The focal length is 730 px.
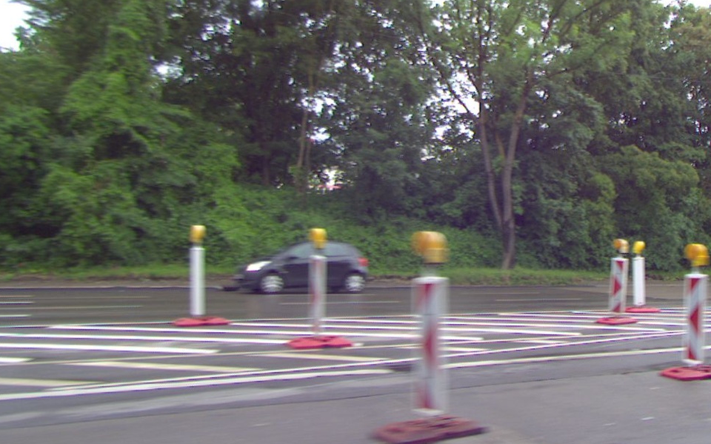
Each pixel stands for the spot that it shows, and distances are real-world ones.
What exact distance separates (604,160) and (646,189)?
3.03 meters

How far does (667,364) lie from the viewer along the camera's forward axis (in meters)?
8.63

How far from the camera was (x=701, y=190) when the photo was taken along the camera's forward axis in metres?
36.9

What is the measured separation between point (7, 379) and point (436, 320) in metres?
4.56

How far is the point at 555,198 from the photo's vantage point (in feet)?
96.2

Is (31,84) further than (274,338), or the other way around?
(31,84)

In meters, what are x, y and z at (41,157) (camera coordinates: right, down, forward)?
(-9.07, -1.78, 22.93)

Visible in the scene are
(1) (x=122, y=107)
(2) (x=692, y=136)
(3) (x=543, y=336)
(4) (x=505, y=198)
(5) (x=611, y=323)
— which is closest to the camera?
(3) (x=543, y=336)

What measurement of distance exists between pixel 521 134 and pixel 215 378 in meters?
25.2

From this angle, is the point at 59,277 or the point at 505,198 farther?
the point at 505,198

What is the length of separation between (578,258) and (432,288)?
27.0m

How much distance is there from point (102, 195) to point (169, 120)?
3511 mm

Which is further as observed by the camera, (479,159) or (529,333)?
(479,159)

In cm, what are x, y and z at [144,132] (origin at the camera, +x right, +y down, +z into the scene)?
(-668, -273, 2477)

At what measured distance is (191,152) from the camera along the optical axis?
27.9 m

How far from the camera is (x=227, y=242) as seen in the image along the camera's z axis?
962 inches

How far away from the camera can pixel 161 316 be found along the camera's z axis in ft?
42.5

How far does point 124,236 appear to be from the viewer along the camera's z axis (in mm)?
24027

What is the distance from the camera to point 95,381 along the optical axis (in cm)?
786

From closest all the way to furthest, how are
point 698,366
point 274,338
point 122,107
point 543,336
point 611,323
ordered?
point 698,366 → point 274,338 → point 543,336 → point 611,323 → point 122,107

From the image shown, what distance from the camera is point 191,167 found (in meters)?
27.8

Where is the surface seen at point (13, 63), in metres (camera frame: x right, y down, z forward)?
(-10.51, -4.72, 24.67)

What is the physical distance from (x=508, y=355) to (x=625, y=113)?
111 ft
